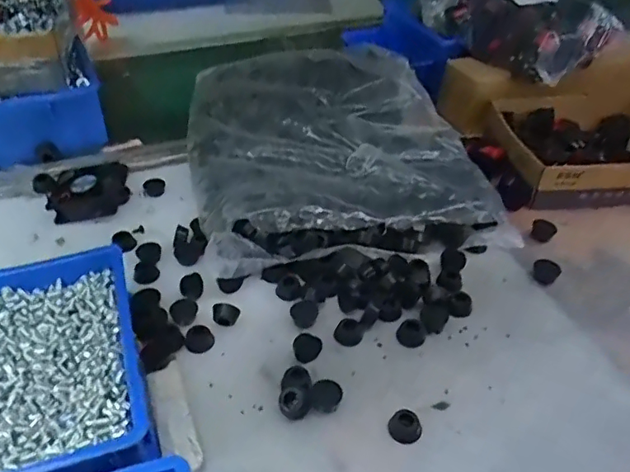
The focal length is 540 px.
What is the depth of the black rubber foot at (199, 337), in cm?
46.6
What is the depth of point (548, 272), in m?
0.53
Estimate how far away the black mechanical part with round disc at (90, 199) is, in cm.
60.1
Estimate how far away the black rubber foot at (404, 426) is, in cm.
40.7
